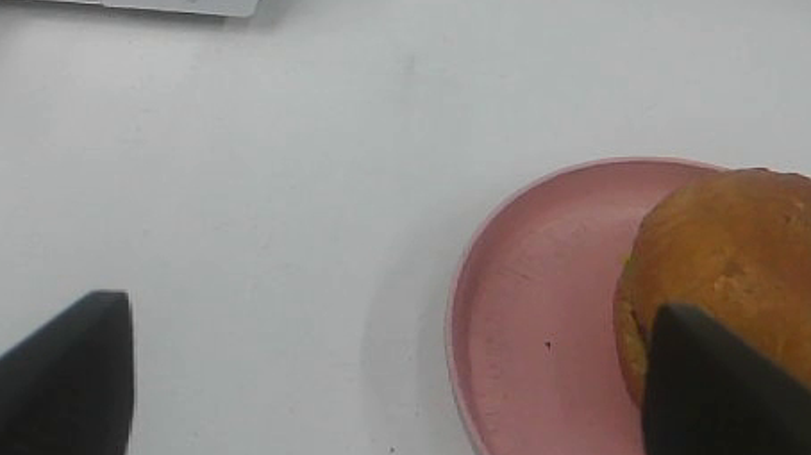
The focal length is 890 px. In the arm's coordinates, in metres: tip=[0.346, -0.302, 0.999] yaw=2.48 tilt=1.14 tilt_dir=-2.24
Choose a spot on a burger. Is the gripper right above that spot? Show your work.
Burger: pixel (774, 291)
Spot straight below the gripper: below the picture
Offset right in the picture ≈ 0.131 m
Offset up in the picture ≈ 0.107 m
Picture right, in the arm's axes = (cos(yaw), sin(yaw)) = (cos(2.48), sin(2.48)) = (-0.789, 0.614)
Picture up, in the arm's axes = (-sin(yaw), cos(yaw)) = (-0.614, -0.789)
Move = offset right × picture right + offset up × picture up = 0.131 × (-0.789, 0.614) + 0.107 × (-0.614, -0.789) = (-0.169, -0.004) m
Target = tip + move = (0.346, -0.302) + (-0.169, -0.004) = (0.177, -0.306) m
Distance to move = √((-0.169)² + (-0.004)²) = 0.169 m
Lined up (within 0.02 m)? 0.169 ≥ 0.02, so no
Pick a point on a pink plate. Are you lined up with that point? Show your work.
Pink plate: pixel (543, 341)
Spot straight below the gripper: below the picture
Offset right in the picture ≈ 0.073 m
Offset up in the picture ≈ 0.146 m
Picture right, in the arm's axes = (cos(yaw), sin(yaw)) = (cos(2.48), sin(2.48)) = (-0.789, 0.614)
Picture up, in the arm's axes = (-sin(yaw), cos(yaw)) = (-0.614, -0.789)
Move = offset right × picture right + offset up × picture up = 0.073 × (-0.789, 0.614) + 0.146 × (-0.614, -0.789) = (-0.147, -0.070) m
Target = tip + move = (0.346, -0.302) + (-0.147, -0.070) = (0.199, -0.372) m
Distance to move = √((-0.147)² + (-0.070)²) = 0.163 m
Lined up (within 0.02 m)? 0.163 ≥ 0.02, so no
